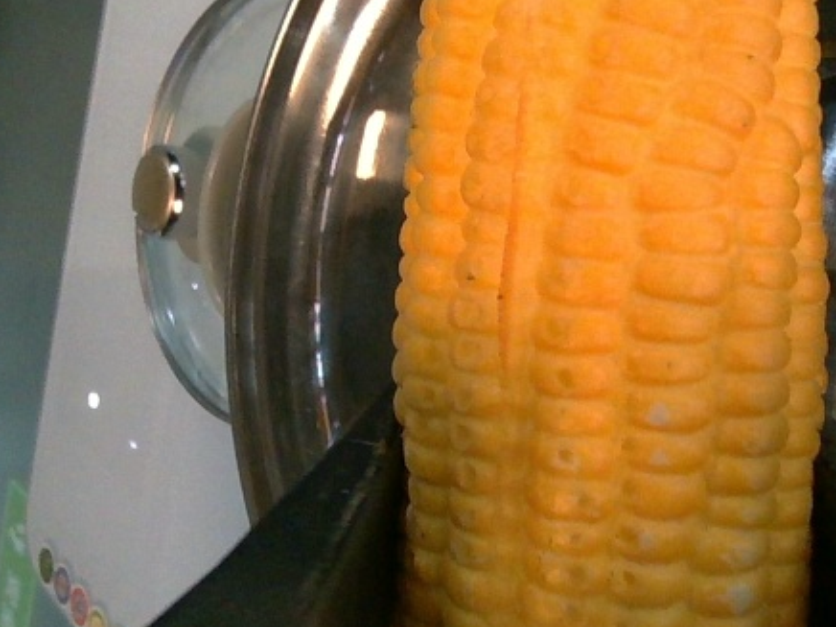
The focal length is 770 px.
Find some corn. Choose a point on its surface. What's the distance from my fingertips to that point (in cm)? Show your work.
Where the fingertips would meet: at (587, 407), depth ≈ 10.0 cm
Corn: at (614, 244), depth ≈ 7.1 cm
Ahead = object depth − fingertip depth = 7.1 − 10.0 = -2.9 cm
Right of the fingertips ≈ 0.0 cm
Down from the fingertips ≈ -2.2 cm
Straight-line distance = √(ahead² + right² + down²) = √((-2.9)² + 0.0² + (-2.2)²) = 3.6 cm
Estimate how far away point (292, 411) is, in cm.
19.4
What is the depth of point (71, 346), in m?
0.548
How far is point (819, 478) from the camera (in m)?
0.079
